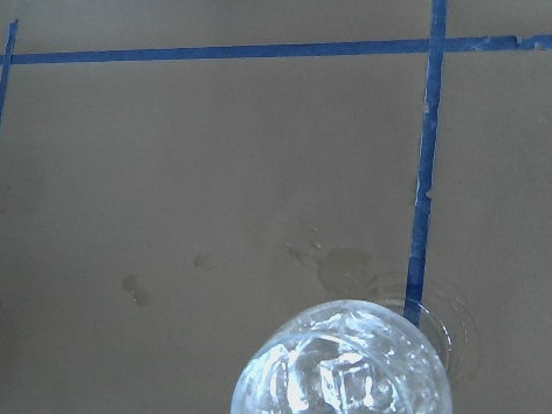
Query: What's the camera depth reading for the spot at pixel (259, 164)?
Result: 411 millimetres.
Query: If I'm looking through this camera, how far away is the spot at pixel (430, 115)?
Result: 373 millimetres.
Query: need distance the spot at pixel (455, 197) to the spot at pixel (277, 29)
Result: 183 millimetres.
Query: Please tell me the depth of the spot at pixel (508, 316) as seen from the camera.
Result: 346 millimetres.
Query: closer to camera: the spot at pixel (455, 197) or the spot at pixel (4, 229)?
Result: The spot at pixel (455, 197).
